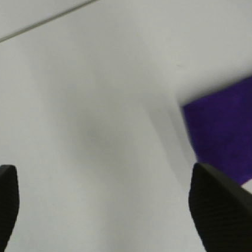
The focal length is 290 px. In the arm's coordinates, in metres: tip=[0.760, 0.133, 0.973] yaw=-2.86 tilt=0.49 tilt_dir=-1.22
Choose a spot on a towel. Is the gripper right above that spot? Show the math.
Towel: at (244, 136)
Going straight down, the gripper lands at: (106, 158)
Offset right in the picture ≈ 0.169 m
Offset up in the picture ≈ 0.030 m
Picture right, in the arm's axes = (cos(yaw), sin(yaw)) = (cos(-2.86), sin(-2.86)) = (-0.961, -0.278)
Picture up, in the arm's axes = (-sin(yaw), cos(yaw)) = (0.278, -0.961)
Move = offset right × picture right + offset up × picture up = 0.169 × (-0.961, -0.278) + 0.030 × (0.278, -0.961) = (-0.154, -0.076) m
Target = tip + move = (0.760, 0.133) + (-0.154, -0.076) = (0.606, 0.057) m
Distance to move = √((-0.154)² + (-0.076)²) = 0.172 m
Lined up (within 0.02 m)? 0.172 ≥ 0.02, so no
